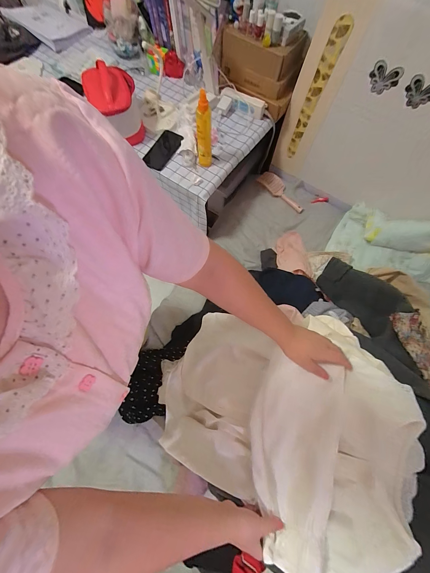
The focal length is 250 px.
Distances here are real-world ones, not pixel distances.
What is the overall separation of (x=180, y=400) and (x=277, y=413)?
32.4 cm

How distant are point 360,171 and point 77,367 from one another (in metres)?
1.251

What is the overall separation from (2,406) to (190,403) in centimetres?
57.0

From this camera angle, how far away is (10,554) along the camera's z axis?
0.189 m

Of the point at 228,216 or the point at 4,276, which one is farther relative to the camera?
the point at 228,216

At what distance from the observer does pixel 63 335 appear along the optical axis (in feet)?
0.641

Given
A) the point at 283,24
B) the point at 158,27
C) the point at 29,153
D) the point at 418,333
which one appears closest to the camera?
the point at 29,153

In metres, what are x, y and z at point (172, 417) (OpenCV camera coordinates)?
(-0.120, 0.372, 0.694)

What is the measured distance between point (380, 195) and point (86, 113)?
1226 mm

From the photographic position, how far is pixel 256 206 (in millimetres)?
1008

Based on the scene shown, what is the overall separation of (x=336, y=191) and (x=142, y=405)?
1.258 m

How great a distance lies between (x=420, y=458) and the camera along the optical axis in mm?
422

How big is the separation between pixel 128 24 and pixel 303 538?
1517 millimetres

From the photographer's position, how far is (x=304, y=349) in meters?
0.423

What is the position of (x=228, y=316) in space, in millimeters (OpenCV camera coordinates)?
(39, 89, 727)

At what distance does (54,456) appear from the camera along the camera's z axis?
0.243m

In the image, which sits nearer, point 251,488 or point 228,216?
point 251,488

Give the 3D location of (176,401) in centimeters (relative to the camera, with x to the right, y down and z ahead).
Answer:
(-10.9, 32.8, 70.0)

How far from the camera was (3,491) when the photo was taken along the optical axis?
0.198 meters

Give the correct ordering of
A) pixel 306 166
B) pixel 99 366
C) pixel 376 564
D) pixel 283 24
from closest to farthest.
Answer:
pixel 99 366
pixel 376 564
pixel 283 24
pixel 306 166

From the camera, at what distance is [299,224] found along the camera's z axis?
3.256 ft

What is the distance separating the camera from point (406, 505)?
16.52 inches

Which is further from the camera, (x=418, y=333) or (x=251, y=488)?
(x=418, y=333)
